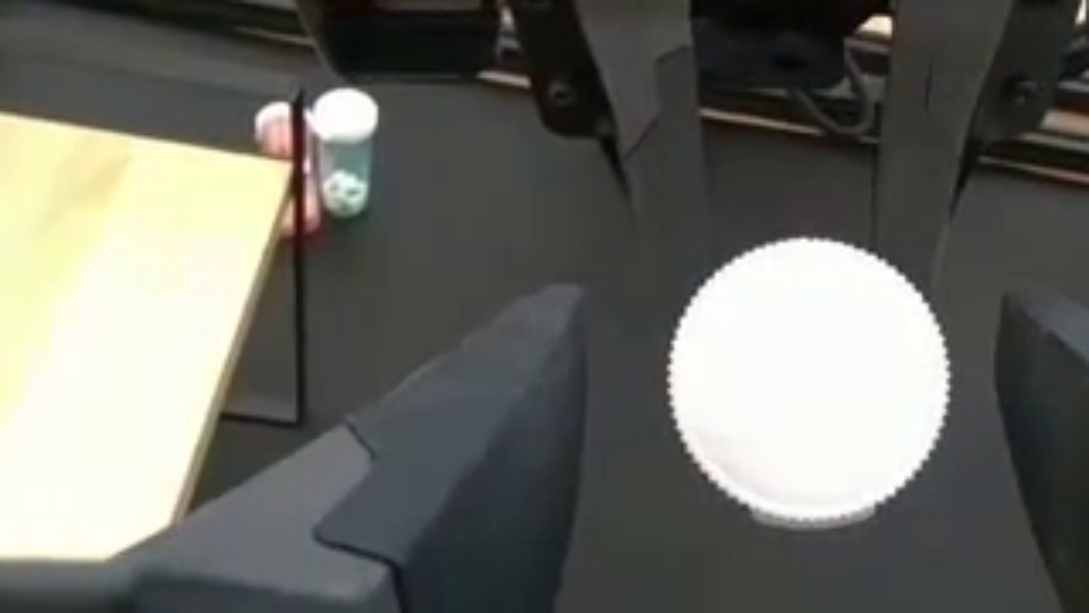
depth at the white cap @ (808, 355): 10 centimetres.
